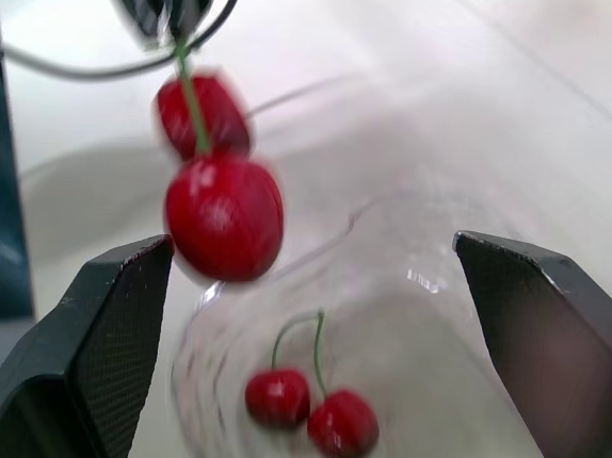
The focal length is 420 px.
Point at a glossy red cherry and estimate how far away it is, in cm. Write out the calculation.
Position in the image: (278, 393)
Endpoints: (245, 398), (309, 398)
Size in the image = 309 - 245 = 64 px
Physical size ≈ 3.1 cm
Depth = focal length × physical size / size in the image = 420 × 3.1 / 64 = 20.3 cm
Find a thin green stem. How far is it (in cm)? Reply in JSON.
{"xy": [321, 313], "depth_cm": 22.8}
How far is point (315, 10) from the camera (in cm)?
36.7
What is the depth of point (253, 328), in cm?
23.1
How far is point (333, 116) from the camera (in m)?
0.30
